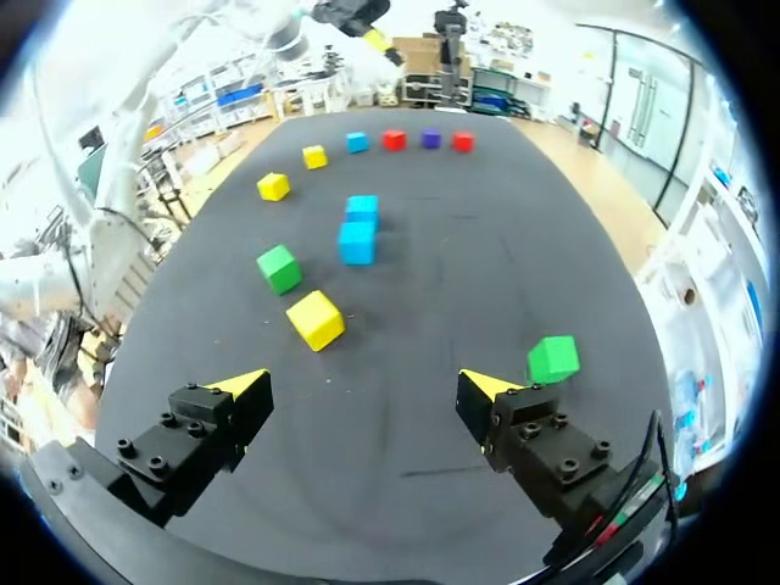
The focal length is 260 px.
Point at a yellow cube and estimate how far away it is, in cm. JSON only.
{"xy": [315, 316], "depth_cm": 18.7}
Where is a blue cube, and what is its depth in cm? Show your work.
Location: (358, 234)
Endpoints: (357, 222), (357, 265)
Apparent size = 265 - 222 = 43 px
True size ~ 4.2 cm
Distance = focal length * true size / apparent size = 260 * 4.2 / 43 = 25.4 cm
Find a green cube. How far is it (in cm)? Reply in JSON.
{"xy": [280, 268], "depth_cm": 22.1}
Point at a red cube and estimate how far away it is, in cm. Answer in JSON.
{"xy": [394, 137], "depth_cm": 40.4}
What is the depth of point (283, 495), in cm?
13.0
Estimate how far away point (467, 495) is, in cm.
12.5
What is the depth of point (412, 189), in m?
0.336
